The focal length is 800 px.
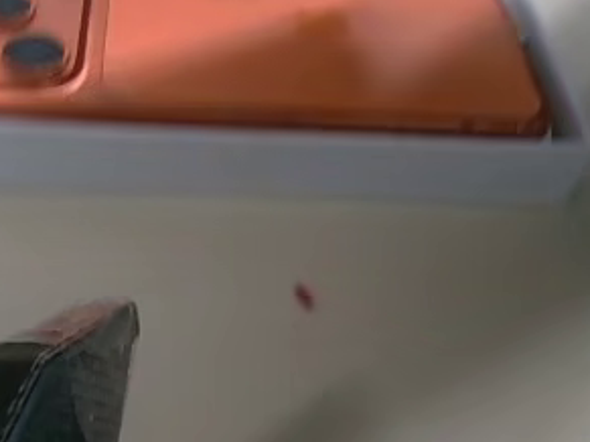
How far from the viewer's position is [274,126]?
188mm

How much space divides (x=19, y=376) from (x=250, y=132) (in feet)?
0.391

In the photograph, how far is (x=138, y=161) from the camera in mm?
186

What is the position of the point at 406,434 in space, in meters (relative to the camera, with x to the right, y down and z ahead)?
(0.023, 0.044, 0.162)

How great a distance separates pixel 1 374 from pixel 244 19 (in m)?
0.146

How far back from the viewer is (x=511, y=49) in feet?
0.714

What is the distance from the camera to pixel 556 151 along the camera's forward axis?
201 millimetres

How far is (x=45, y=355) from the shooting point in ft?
0.248

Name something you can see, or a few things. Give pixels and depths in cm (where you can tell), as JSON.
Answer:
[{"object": "white box", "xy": [213, 165]}, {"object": "phone", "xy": [222, 61], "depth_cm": 19.2}]

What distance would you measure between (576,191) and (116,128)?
125mm

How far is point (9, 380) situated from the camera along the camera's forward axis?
0.072 meters

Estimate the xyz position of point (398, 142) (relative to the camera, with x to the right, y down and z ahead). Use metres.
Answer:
(0.025, -0.018, 0.191)

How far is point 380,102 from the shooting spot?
19.3 centimetres

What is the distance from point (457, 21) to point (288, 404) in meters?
0.119

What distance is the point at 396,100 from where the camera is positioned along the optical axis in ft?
0.637
